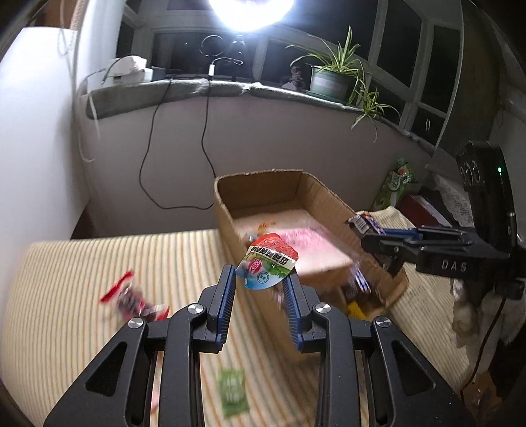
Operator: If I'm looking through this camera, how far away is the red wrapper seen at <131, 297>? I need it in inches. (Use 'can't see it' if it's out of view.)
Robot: 6 in
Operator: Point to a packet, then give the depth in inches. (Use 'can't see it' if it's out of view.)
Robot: <266, 266>, 5 in
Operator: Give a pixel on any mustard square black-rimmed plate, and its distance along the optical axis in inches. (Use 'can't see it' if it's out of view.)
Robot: can't see it
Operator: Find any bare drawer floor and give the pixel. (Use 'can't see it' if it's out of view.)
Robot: can't see it
